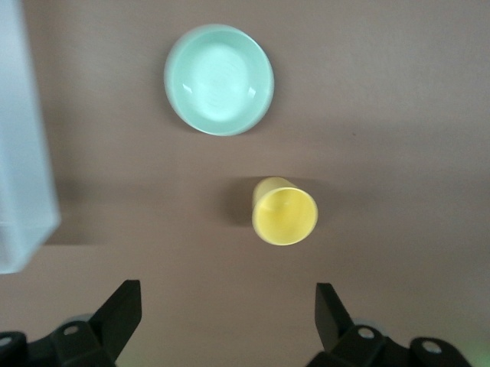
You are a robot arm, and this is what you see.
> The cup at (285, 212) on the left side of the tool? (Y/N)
N
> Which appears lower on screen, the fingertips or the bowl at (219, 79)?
the fingertips
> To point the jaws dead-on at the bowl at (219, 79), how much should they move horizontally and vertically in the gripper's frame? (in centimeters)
2.6 cm left, then 18.1 cm up
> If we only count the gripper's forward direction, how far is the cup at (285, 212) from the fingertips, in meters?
0.249 m
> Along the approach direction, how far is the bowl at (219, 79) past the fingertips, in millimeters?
235 mm
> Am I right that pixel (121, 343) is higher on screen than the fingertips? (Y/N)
N
